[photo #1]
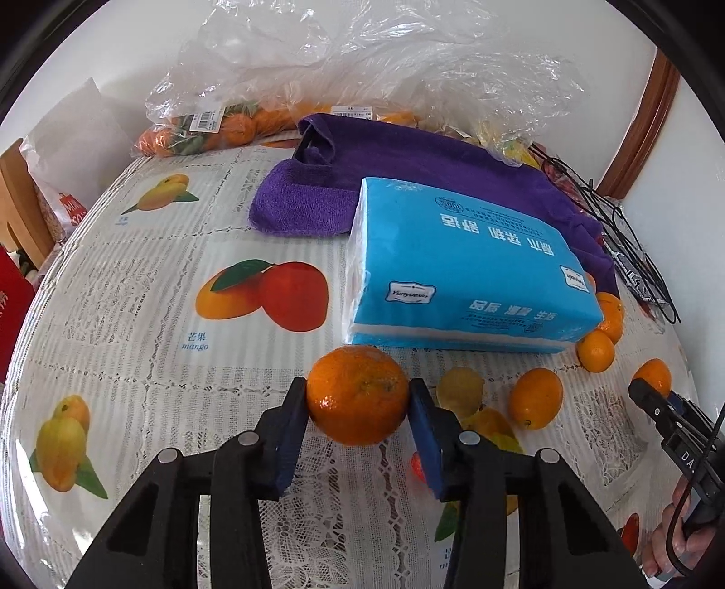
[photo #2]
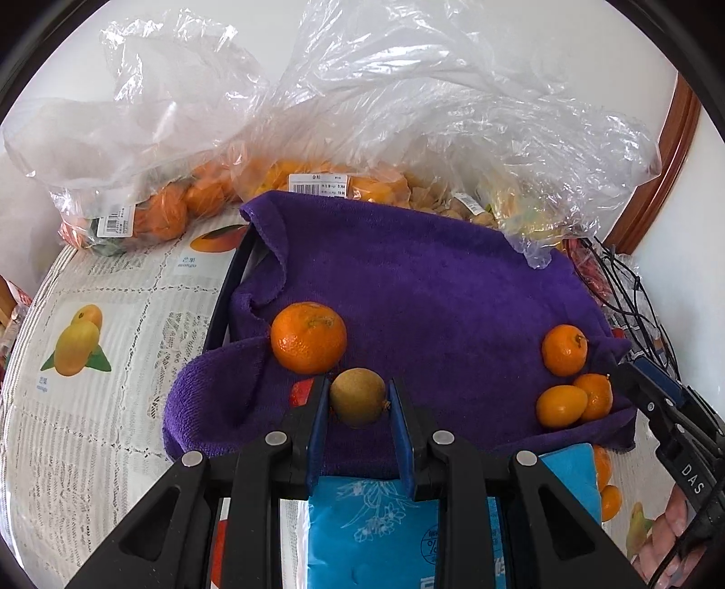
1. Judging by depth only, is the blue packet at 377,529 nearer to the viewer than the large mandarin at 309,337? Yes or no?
yes
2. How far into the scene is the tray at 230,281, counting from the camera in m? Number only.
0.154
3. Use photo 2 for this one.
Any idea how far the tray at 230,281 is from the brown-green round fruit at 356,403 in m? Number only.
0.104
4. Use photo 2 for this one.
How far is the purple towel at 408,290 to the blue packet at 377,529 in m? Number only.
0.173
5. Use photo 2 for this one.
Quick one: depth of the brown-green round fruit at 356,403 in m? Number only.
0.108
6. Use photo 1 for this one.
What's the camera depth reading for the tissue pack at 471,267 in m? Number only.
0.115
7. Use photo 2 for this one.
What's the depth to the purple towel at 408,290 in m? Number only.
0.216
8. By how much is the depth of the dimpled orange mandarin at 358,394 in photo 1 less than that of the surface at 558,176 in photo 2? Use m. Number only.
0.068
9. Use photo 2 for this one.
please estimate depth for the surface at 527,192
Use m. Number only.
0.198
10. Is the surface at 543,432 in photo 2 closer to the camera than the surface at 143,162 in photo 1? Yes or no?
yes
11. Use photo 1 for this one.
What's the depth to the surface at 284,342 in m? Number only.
0.144
